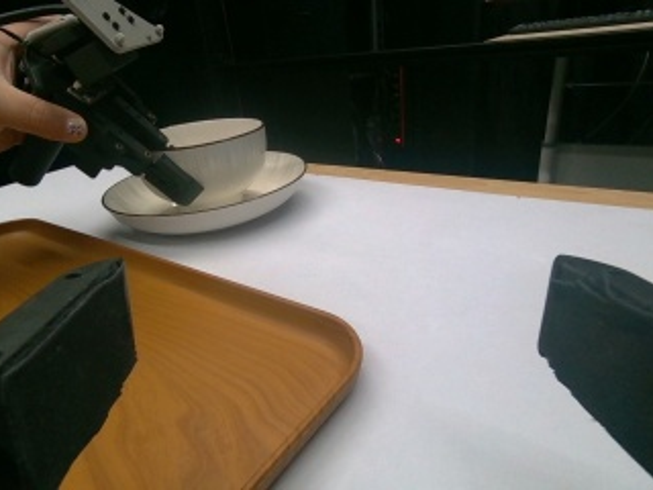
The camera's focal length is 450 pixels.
> If I'm looking through this camera, how far away is the bowl at (215, 154) in cm? If something is missing from the image, reply unknown.
32.7 cm
